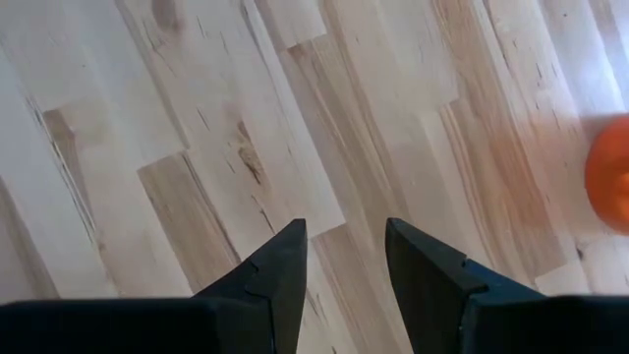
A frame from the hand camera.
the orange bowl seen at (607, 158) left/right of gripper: right
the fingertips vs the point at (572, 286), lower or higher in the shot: higher
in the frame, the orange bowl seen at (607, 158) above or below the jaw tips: above
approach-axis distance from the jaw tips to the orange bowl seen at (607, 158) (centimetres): 15.2
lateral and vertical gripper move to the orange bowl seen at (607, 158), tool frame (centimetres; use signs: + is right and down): [22.3, 2.1]
